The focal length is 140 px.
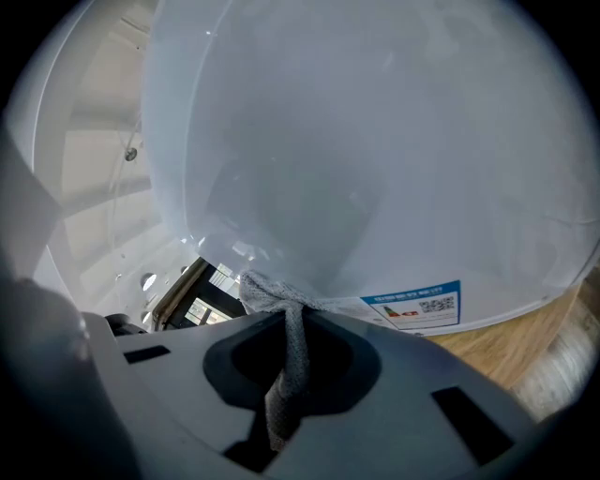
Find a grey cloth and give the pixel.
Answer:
(291, 352)

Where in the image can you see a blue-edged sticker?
[412,307]

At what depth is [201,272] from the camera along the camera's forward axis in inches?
16.87
